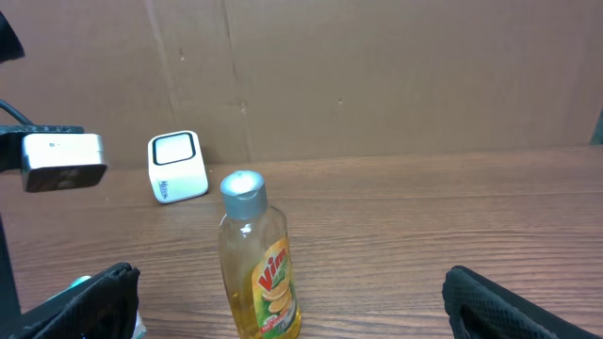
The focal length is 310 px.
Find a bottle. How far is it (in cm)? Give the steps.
Position in the image: (252, 238)
Opposite edges: (221, 261), (289, 251)
Apparent span = √((289 − 221)² + (261 − 251)²) = 69 px
Real span ≈ 5.1 cm
Distance from the camera = focal length × real span ÷ apparent span = 310 × 5.1 ÷ 69 = 22.9 cm
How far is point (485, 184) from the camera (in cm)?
48.8
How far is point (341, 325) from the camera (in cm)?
28.5
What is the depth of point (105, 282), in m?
0.08
